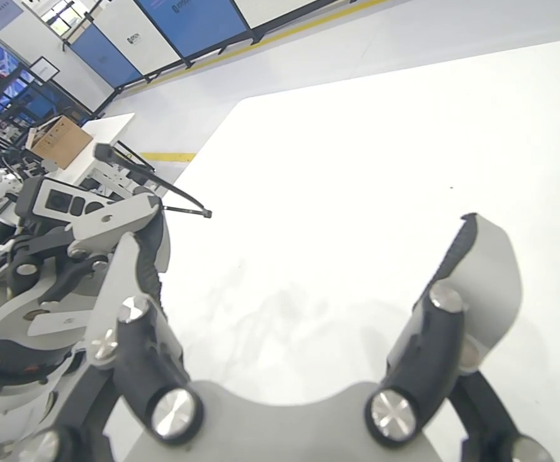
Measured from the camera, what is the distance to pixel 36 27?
12.662ft

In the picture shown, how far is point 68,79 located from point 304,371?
541.8 cm

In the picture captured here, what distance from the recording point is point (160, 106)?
340.6cm

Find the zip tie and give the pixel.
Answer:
[181,192]

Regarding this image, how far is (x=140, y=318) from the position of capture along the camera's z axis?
0.09 meters

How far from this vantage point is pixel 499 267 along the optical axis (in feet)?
0.26

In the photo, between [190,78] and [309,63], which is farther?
[190,78]

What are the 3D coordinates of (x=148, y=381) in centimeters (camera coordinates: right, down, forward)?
(-3.0, 3.5, 7.3)

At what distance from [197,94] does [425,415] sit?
3343 mm

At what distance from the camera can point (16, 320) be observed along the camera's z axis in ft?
0.63

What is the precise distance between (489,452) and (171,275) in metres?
0.46

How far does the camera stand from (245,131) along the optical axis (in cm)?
57.2

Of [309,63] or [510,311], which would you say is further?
[309,63]

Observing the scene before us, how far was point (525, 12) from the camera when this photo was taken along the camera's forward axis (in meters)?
1.14

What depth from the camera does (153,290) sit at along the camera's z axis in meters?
0.10

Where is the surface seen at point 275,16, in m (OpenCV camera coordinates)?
(-0.029, -1.991, 2.487)

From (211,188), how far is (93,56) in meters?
5.02

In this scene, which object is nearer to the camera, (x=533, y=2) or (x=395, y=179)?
(x=395, y=179)
